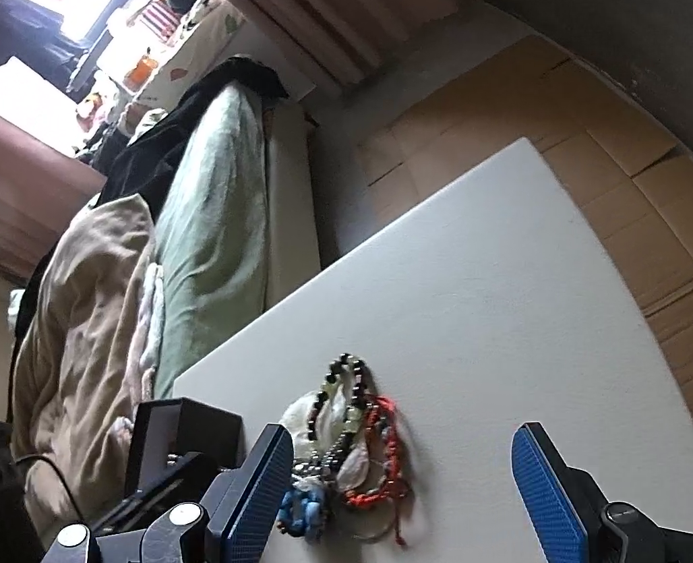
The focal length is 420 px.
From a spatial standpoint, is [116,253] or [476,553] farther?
[116,253]

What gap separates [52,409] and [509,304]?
2.951 ft

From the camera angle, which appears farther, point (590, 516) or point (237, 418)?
point (237, 418)

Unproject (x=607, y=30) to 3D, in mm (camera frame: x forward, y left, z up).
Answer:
(578, -478, 512)

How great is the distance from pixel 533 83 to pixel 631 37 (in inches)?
15.46

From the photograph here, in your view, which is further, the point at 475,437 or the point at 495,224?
the point at 495,224

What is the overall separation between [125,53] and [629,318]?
2.456m

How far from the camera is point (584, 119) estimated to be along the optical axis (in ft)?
2.434

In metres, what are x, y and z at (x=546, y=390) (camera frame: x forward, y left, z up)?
(0.173, -0.093, -0.050)

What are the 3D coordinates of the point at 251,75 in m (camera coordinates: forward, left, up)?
(1.133, 0.303, 0.629)

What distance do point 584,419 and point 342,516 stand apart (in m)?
0.151

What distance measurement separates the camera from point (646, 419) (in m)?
0.133

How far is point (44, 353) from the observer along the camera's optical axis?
0.707 meters

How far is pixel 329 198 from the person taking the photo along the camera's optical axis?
1248 millimetres

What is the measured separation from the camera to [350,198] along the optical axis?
1169 millimetres

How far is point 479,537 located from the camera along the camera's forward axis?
16.1 cm

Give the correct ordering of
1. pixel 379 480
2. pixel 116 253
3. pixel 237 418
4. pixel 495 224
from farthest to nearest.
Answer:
pixel 116 253
pixel 237 418
pixel 495 224
pixel 379 480

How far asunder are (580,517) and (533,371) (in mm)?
128

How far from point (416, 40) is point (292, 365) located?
1.448 m

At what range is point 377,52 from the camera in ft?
4.477

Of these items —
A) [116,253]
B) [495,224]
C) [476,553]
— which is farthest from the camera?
[116,253]

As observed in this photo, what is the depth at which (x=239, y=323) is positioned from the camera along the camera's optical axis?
2.025 ft

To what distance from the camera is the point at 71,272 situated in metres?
0.636
